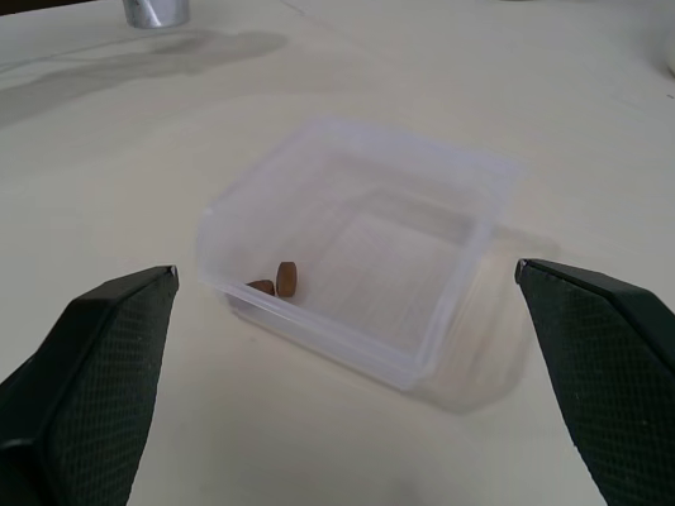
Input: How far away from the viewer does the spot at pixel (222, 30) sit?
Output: about 18.9 inches
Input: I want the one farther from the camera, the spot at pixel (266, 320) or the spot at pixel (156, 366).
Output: the spot at pixel (266, 320)
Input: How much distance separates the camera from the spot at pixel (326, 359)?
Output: about 7.7 inches
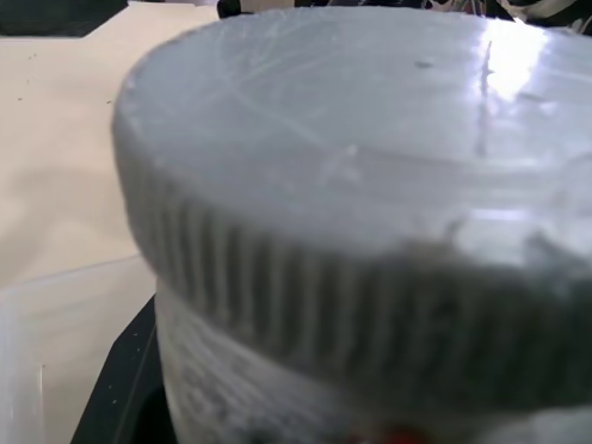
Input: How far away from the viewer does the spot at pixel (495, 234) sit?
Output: about 2.2 inches
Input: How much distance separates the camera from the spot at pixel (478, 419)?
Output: about 2.5 inches
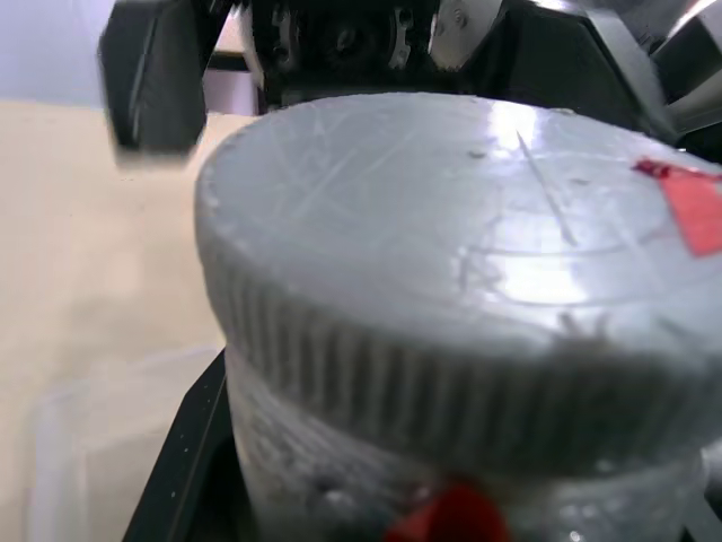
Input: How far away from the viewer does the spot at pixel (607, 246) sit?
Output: about 2.6 inches
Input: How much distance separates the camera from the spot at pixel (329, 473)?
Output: about 2.7 inches
